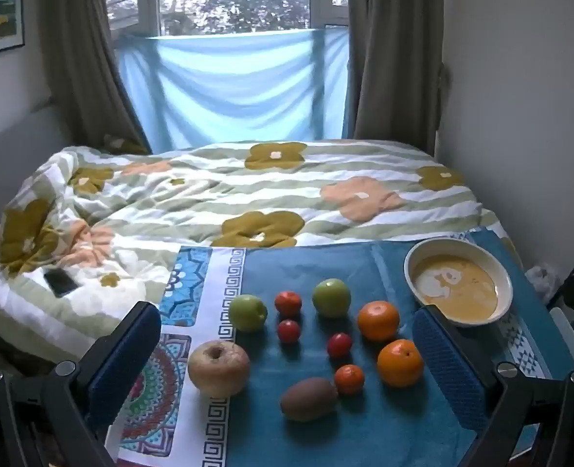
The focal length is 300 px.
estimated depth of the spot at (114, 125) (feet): 4.8
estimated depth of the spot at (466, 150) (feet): 4.0
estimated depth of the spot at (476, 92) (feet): 3.4
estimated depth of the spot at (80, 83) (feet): 4.0
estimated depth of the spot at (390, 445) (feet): 0.8
